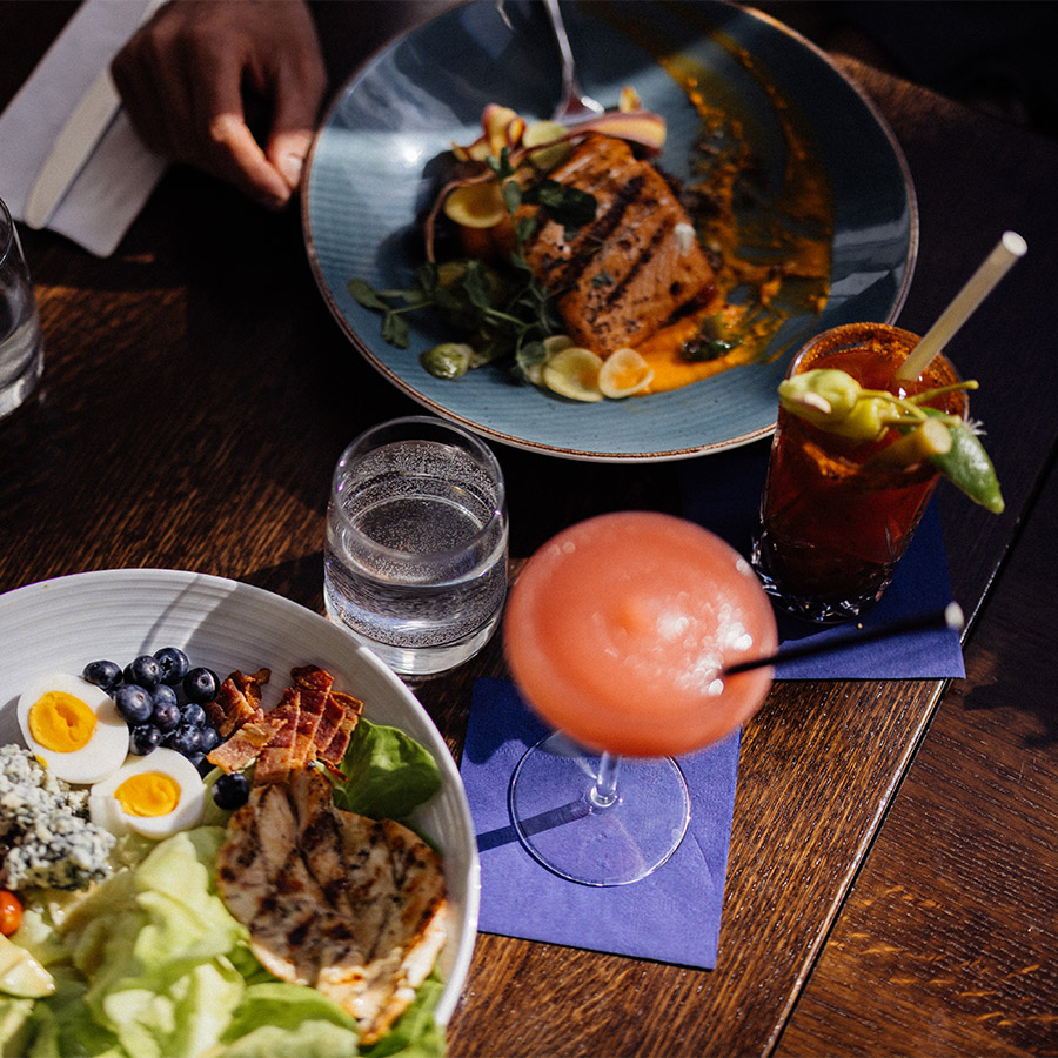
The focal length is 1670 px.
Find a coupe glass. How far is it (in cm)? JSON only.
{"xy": [628, 684], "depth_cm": 63.0}
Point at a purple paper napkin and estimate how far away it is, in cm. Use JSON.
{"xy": [573, 905], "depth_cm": 69.4}
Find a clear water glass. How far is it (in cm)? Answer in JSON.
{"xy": [417, 543], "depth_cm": 76.2}
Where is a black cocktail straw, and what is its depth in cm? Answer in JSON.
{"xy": [855, 637], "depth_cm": 60.0}
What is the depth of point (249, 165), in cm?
87.4
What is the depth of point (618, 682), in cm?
63.1
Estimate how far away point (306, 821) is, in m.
0.675
